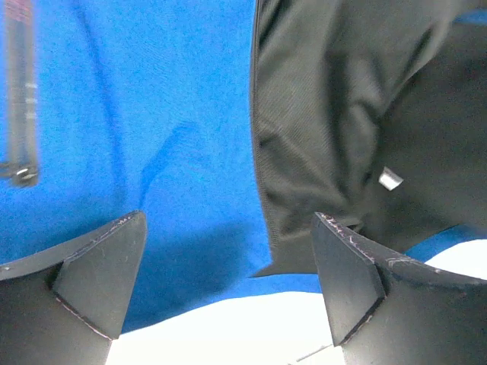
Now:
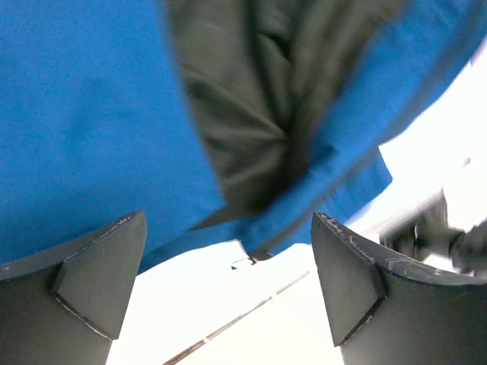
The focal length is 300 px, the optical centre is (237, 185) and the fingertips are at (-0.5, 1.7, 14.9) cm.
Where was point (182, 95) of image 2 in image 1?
[249, 143]
